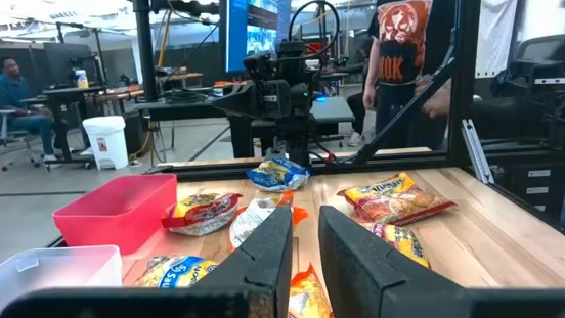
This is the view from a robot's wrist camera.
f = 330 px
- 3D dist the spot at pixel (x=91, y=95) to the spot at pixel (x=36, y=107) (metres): 0.8
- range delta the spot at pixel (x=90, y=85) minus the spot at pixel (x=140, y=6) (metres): 3.4
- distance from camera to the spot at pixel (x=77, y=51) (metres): 4.5
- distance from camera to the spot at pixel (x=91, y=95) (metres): 4.4
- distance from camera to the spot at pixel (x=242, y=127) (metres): 1.2
